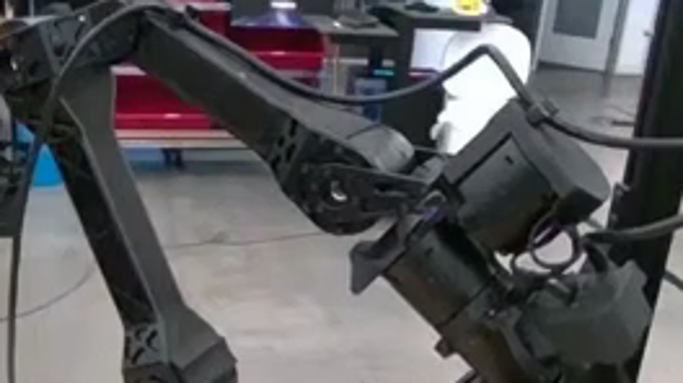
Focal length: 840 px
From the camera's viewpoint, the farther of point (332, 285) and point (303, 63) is point (303, 63).
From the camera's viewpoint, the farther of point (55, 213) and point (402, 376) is point (55, 213).
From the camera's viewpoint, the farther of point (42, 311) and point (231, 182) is point (231, 182).
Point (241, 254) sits 12.0 feet from the camera.
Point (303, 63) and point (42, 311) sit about 7.0 feet from each other.
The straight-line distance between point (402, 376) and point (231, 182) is 7.2 feet.
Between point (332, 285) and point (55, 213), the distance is 4.7 feet.
